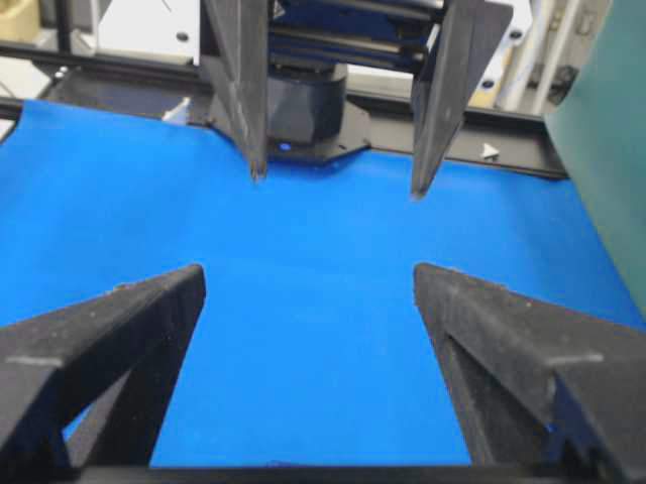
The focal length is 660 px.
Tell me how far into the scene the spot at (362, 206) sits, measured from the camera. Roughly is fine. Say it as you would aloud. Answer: Seventy-one centimetres.
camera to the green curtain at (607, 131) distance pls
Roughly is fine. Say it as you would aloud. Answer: Seventy-eight centimetres.
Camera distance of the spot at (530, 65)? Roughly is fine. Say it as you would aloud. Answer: Two hundred forty-five centimetres.
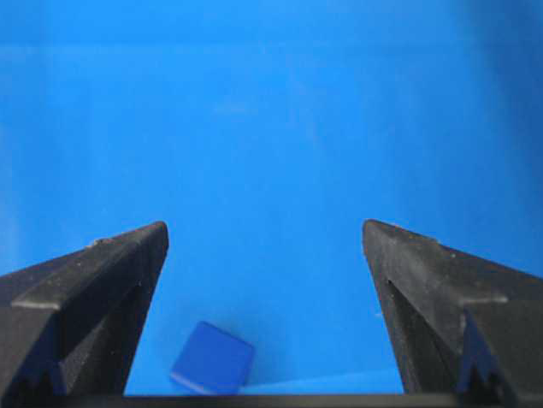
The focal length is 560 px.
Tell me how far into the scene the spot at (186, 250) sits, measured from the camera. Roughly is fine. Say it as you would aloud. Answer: Forty-one centimetres.
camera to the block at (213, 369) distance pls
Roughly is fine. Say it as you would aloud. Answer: Thirty-four centimetres.
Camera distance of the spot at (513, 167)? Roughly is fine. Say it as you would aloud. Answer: Forty-six centimetres.
